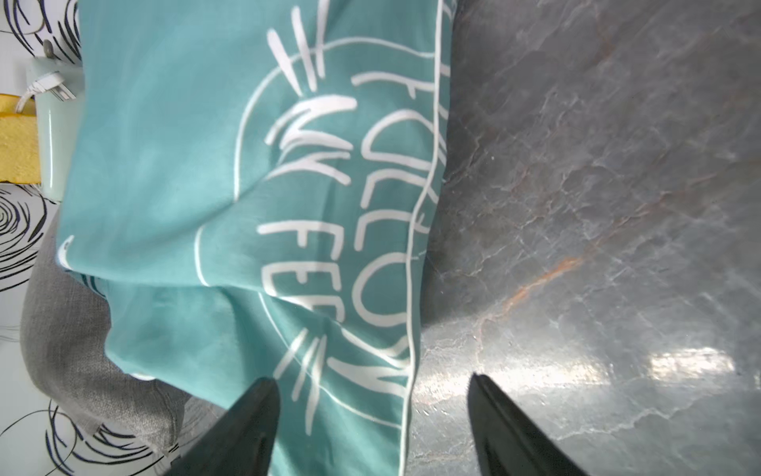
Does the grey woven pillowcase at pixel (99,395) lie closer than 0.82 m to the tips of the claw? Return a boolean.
true

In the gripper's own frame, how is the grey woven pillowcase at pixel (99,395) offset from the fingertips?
left by 0.283 m, down by 0.170 m and forward by 0.112 m

